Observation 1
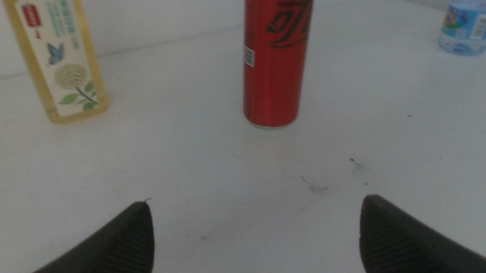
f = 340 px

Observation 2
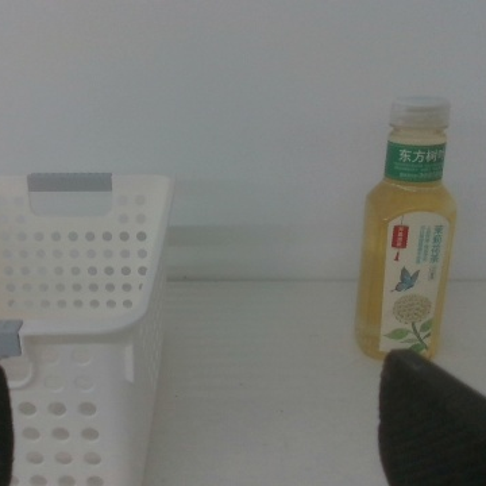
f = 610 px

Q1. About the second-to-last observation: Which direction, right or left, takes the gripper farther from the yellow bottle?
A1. right

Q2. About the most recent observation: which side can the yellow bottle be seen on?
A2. right

